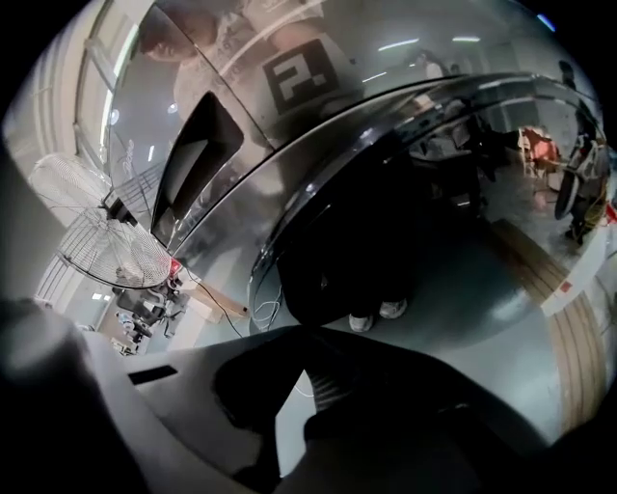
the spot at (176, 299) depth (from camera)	2043 millimetres
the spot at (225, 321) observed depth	1145 millimetres
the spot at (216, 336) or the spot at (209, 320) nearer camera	the spot at (216, 336)
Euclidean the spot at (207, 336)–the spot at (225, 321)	294 millimetres
